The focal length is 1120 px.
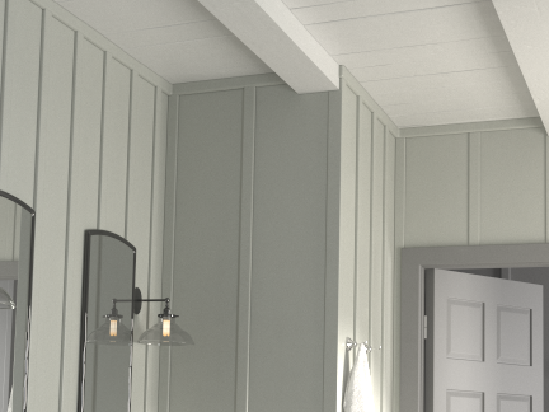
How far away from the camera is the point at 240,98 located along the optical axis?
15.9ft

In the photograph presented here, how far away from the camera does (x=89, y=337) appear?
4.09 meters

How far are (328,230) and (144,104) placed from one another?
92 cm

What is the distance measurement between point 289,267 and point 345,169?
1.53 feet

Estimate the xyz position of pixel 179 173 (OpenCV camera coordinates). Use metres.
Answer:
(-0.40, -0.14, 4.87)

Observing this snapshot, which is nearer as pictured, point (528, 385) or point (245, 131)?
point (245, 131)

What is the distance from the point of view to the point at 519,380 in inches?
230

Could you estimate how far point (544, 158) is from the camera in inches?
215

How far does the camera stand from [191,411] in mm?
4649

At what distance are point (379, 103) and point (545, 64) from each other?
98cm

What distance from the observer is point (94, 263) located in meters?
4.15

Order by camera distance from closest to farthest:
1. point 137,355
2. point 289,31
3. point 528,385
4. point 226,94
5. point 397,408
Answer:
point 289,31
point 137,355
point 226,94
point 397,408
point 528,385

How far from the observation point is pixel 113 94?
4.42 metres

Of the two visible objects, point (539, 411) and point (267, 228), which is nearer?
point (267, 228)

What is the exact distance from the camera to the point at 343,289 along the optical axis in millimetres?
4664

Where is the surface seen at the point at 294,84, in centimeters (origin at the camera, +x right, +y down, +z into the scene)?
(7, -48, 464)

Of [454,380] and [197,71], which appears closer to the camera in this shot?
[197,71]

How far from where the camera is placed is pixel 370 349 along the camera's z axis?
16.1 ft

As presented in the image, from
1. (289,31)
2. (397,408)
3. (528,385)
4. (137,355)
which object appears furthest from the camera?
(528,385)

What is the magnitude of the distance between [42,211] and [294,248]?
3.99 feet

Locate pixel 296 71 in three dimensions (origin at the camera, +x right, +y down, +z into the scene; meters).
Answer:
(0.08, -0.51, 4.48)

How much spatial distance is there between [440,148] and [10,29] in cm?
255

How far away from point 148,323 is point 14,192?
1.14 metres
